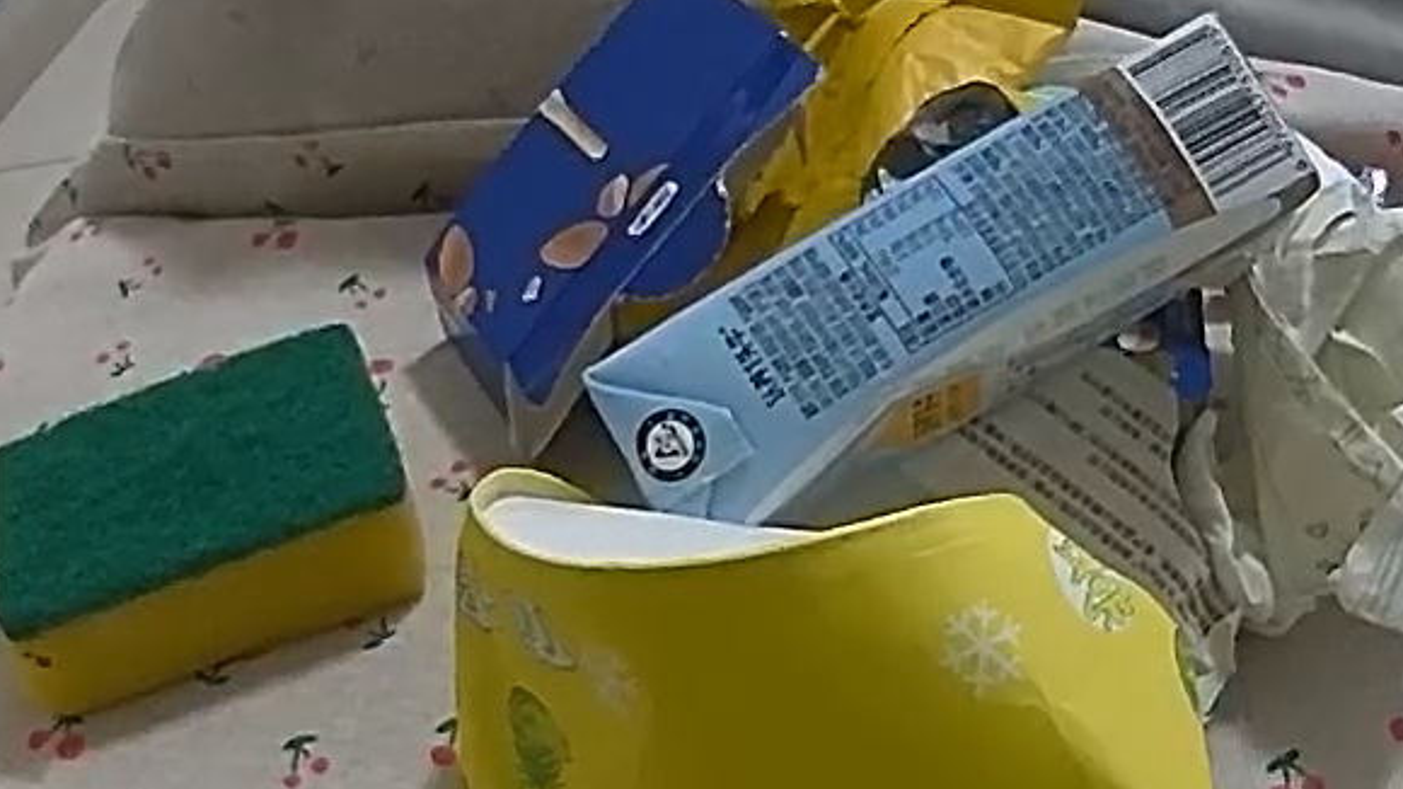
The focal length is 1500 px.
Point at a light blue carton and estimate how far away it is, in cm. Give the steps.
Position in the image: (932, 311)
Edges: (890, 186), (1005, 391)
Span in pixels = √((1005 − 890)² + (391 − 186)²) = 235 px
Real span ≈ 3.6 cm
Distance from the camera = focal length × real span / span in pixels = 1500 × 3.6 / 235 = 23.0 cm
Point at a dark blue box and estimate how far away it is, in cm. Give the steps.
Position in the image: (618, 199)
Edges: (467, 364), (768, 17)
Span in pixels = √((768 − 467)² + (364 − 17)²) = 459 px
Real span ≈ 9.7 cm
Distance from the camera = focal length × real span / span in pixels = 1500 × 9.7 / 459 = 31.7 cm
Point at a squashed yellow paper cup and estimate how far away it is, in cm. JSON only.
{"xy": [816, 756], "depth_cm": 18.2}
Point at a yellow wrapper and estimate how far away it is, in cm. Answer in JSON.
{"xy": [901, 54], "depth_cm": 29.6}
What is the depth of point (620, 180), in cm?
29.6
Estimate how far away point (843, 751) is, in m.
0.181
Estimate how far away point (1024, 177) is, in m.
0.221
